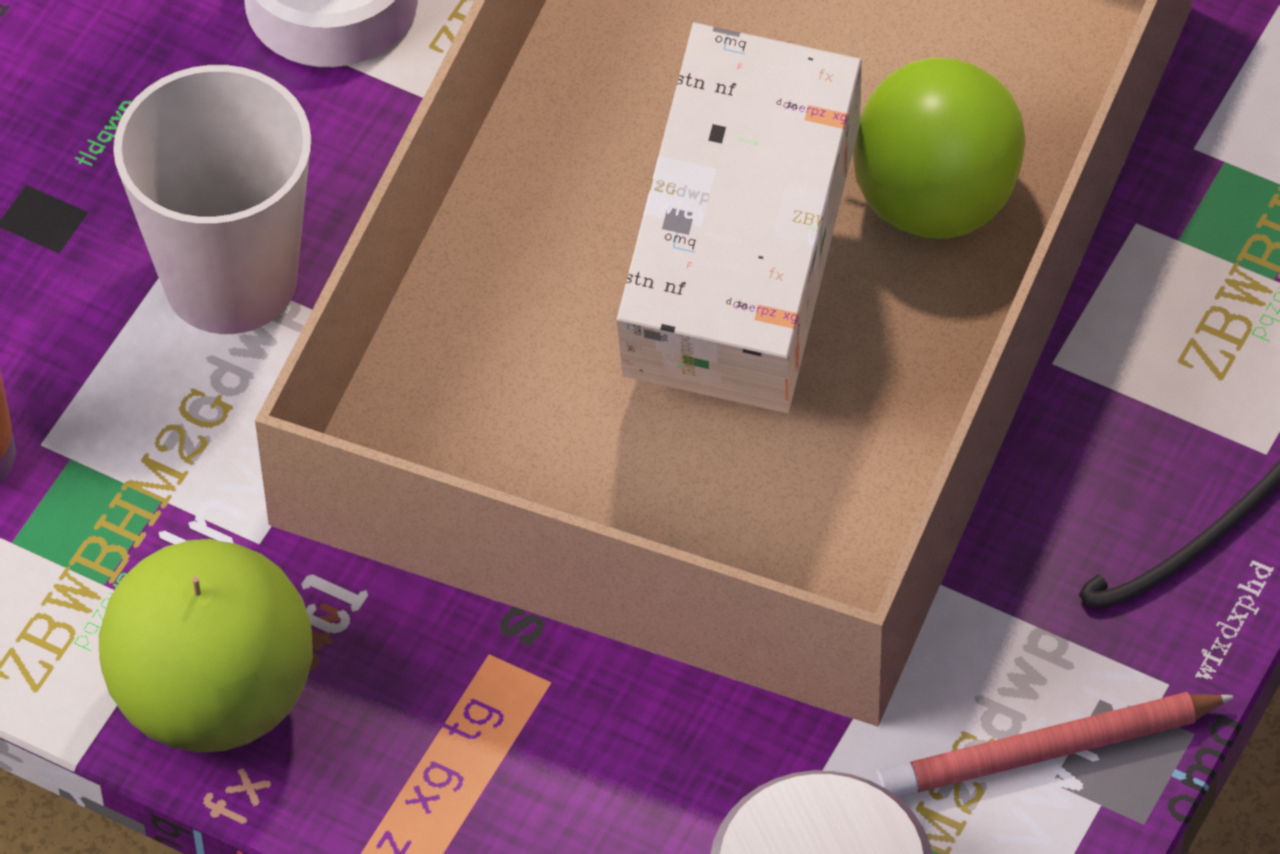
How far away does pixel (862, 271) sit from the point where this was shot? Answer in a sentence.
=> Measured from the camera, pixel (862, 271) is 235 centimetres away.
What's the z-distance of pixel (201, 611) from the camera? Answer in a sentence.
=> Pixel (201, 611) sits 218 centimetres from the camera.
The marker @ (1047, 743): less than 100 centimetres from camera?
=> no
